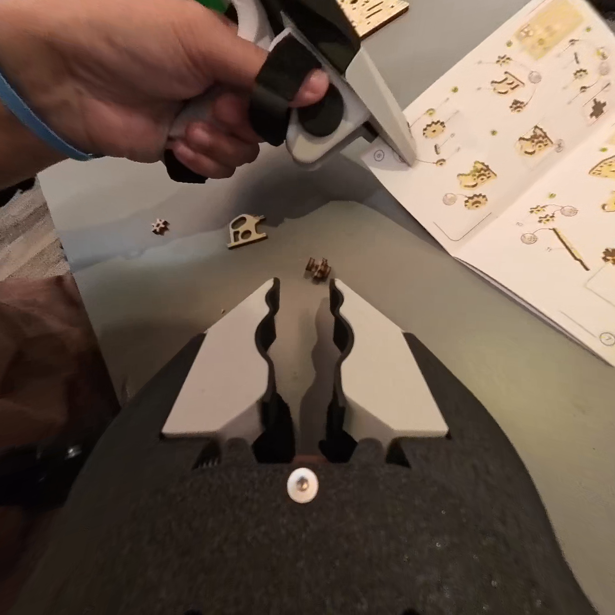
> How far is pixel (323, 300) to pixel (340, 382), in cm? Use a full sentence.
Taking depth into account, pixel (323, 300) and pixel (340, 382) are 10.1 centimeters apart.
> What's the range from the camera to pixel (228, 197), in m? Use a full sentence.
The camera is separated from pixel (228, 197) by 0.232 meters.
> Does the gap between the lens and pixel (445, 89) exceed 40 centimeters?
No
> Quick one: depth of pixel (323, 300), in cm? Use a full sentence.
From the viewpoint of this photo, pixel (323, 300) is 17.2 centimeters away.
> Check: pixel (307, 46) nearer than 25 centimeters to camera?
Yes
